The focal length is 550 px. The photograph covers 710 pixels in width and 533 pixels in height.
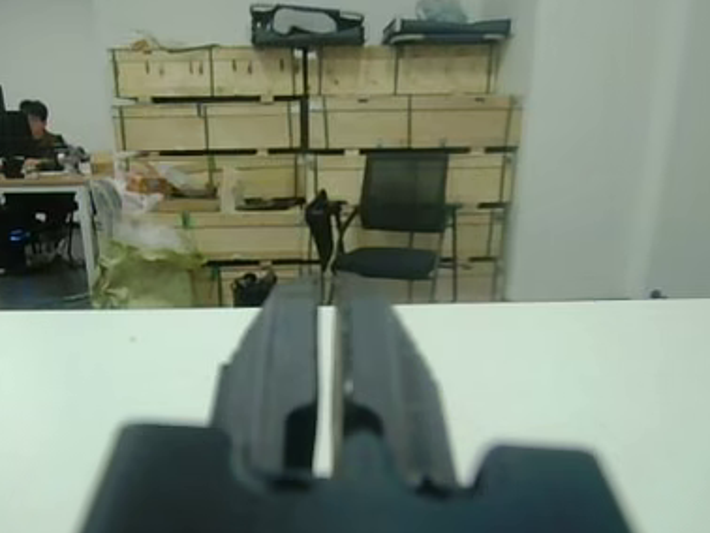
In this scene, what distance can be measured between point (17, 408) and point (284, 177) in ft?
6.628

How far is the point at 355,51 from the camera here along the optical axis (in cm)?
233.8

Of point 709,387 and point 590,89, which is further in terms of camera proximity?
point 590,89

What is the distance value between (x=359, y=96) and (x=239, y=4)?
0.826m

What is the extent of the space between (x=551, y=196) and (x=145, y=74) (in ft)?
5.502

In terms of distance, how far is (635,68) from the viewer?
2131 millimetres

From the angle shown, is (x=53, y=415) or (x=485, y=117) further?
(x=485, y=117)

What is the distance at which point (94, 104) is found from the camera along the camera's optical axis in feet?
11.795

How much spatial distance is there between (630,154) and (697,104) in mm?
263

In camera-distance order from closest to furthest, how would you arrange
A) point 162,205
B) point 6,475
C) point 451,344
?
point 6,475 → point 451,344 → point 162,205

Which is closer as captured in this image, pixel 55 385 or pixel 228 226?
pixel 55 385

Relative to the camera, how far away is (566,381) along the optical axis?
393 millimetres

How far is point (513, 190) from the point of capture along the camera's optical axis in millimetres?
2275

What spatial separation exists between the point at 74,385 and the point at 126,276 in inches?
61.13

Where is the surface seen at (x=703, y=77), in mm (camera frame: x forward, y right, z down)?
(2110, 1220, -655)

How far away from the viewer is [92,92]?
3.587 metres

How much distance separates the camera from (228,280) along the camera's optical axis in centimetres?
216.2

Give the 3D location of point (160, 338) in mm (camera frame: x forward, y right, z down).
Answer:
(462, -167, 62)

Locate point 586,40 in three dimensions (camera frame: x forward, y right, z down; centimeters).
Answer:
(211.6, 81.3, -78.9)

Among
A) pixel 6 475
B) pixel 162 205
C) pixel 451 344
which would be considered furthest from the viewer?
pixel 162 205

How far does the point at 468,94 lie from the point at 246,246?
42.93 inches

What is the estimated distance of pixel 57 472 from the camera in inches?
11.33

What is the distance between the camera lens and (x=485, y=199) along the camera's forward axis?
2.303m
